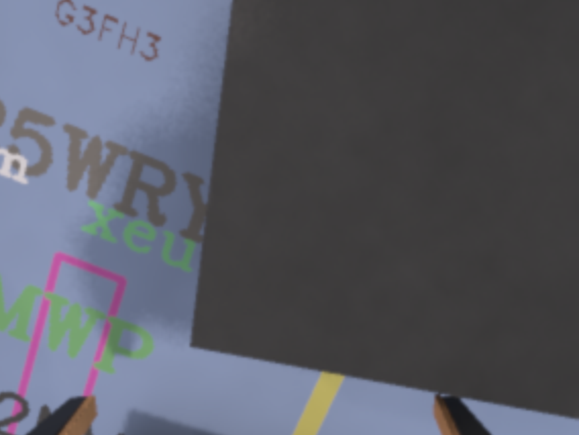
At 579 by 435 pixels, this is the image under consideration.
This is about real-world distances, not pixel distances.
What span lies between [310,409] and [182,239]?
0.055m

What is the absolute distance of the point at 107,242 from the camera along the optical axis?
0.406 feet

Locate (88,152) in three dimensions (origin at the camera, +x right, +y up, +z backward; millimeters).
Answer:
(-46, 15, -119)

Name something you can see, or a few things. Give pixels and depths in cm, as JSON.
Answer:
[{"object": "box", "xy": [514, 115], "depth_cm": 8.1}]

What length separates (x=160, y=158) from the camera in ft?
0.386

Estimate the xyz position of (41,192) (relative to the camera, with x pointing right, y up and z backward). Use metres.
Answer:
(-0.058, 0.005, -0.122)

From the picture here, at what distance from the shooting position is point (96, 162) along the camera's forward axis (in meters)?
0.119

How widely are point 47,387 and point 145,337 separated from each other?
0.032 metres

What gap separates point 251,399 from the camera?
131 mm

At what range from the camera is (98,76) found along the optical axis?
0.376 feet

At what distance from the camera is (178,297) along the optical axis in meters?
0.126

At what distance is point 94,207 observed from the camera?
4.80 inches

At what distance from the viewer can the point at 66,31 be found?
113mm
